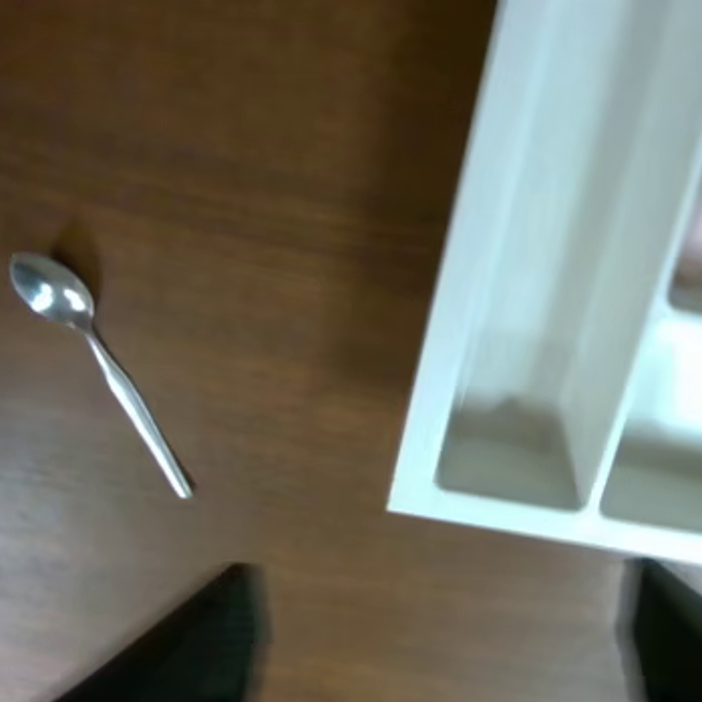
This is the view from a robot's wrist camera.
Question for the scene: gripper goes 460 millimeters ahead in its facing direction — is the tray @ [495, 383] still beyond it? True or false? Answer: False.
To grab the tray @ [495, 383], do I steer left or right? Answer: Right.
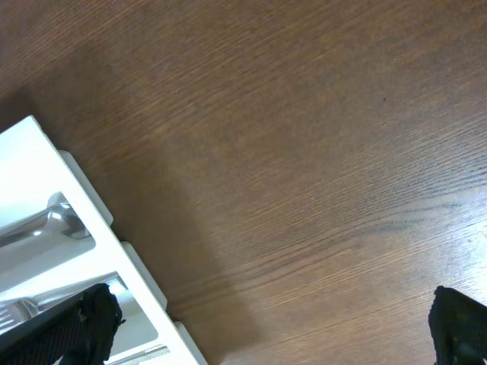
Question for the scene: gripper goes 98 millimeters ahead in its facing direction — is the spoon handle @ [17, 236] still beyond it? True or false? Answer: True.
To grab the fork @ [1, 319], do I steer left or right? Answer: Left.
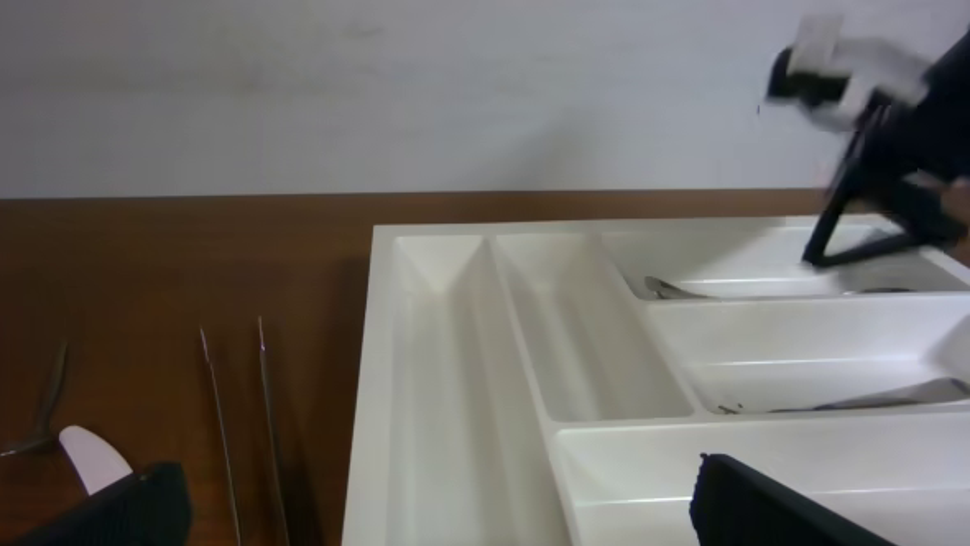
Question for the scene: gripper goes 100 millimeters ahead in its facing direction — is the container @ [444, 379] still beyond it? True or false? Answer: True.
